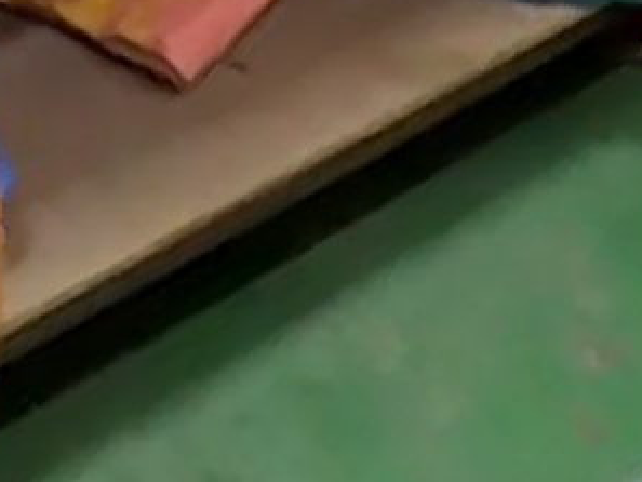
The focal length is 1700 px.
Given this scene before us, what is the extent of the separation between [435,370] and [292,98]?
0.788 feet

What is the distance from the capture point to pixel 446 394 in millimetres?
1309

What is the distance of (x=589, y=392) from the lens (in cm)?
129.9

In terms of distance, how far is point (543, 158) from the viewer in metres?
1.43

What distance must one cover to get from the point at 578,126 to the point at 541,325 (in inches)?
8.50

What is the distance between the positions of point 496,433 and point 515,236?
0.17 m

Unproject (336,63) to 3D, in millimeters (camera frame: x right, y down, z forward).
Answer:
(11, -131, 1260)

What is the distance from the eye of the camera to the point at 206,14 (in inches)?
50.07

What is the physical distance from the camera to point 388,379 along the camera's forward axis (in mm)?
1313

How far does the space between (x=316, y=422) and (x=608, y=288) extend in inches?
10.41

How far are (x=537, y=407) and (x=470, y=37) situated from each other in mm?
286

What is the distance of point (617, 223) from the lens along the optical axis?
4.658 ft

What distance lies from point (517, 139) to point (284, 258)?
0.23 m

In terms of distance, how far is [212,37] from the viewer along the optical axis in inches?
49.89

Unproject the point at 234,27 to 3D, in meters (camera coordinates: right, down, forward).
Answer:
(-0.065, -0.160, 1.279)

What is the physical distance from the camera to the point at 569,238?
4.573 feet

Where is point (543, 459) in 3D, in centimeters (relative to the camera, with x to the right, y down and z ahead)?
(16.7, 16.3, 127.8)

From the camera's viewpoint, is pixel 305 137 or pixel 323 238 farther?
pixel 323 238

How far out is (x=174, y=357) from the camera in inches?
51.46
